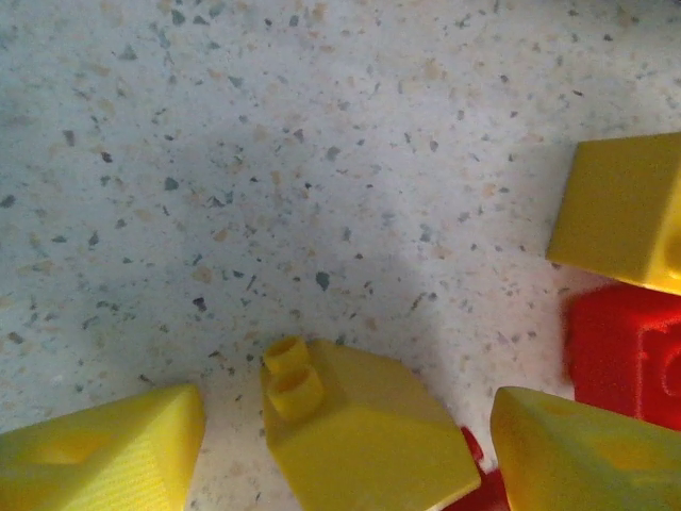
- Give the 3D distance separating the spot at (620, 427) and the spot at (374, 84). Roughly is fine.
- 0.08 m or so.
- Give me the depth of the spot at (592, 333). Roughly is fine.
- It's about 0.10 m away.
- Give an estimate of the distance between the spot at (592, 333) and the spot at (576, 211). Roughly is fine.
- Just about 0.03 m.
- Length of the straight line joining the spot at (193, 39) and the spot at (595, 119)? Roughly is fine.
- Roughly 0.10 m in a straight line.
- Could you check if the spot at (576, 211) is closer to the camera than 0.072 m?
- No
